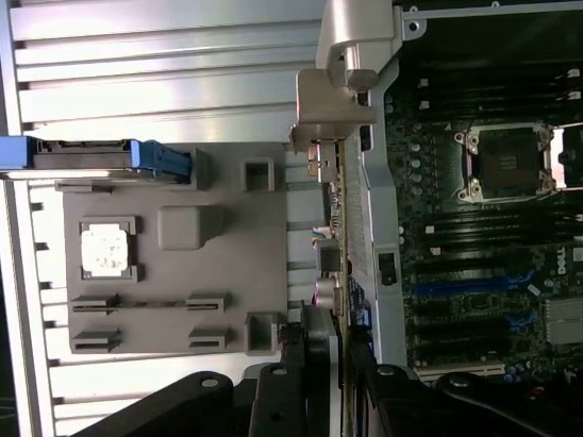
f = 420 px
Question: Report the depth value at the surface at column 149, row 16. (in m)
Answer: 0.413 m from the camera.

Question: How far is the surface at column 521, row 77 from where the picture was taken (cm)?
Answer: Maybe 39.1 cm.

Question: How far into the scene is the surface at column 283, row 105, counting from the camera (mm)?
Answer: It's roughly 415 mm from the lens.

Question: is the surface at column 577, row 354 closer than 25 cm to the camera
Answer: nope

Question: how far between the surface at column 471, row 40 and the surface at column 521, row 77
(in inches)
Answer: approx 4.8 in

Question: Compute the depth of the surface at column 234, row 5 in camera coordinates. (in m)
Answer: It's roughly 0.411 m from the lens.

